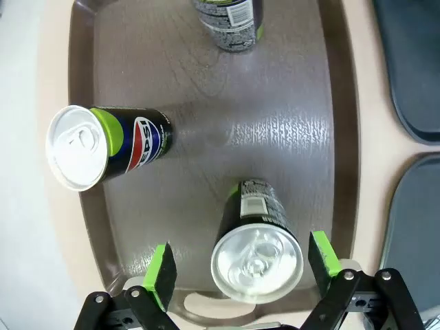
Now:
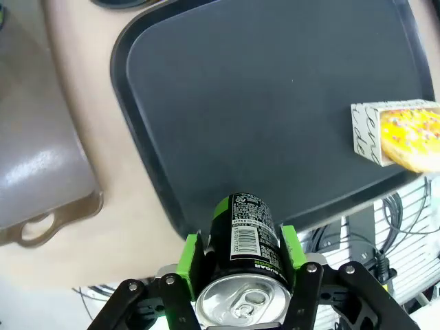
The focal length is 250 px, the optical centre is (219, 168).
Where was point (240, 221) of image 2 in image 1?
moved
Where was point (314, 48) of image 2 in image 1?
out of view
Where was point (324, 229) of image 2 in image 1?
hidden
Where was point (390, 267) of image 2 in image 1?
out of view
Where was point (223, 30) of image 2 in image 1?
out of view
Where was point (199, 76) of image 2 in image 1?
[431, 219]
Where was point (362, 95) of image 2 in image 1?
out of view
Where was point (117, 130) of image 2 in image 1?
[365, 242]
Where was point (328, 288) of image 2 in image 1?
on the gripper
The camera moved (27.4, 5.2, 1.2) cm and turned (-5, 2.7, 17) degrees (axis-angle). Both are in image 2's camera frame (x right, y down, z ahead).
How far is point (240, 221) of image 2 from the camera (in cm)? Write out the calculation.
Match in image 1: it moved, so can't triangulate
Depth ~ 15.4 cm
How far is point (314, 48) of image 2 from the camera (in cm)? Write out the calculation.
Match in image 1: out of view, so can't triangulate
Depth ~ 21.5 cm
